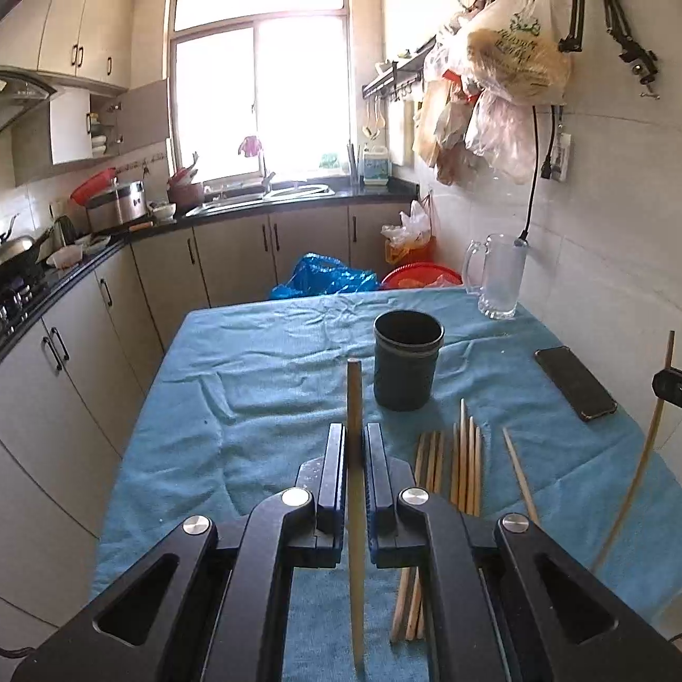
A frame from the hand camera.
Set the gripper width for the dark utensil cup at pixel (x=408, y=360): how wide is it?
7.3 cm
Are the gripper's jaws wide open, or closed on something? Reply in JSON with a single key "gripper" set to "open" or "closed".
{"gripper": "closed"}
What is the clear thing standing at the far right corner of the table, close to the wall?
It is a clear mug with a handle.
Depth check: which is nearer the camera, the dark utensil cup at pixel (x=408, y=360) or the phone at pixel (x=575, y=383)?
the dark utensil cup
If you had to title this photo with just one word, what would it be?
Kitchen
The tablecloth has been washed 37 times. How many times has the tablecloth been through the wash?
37 times
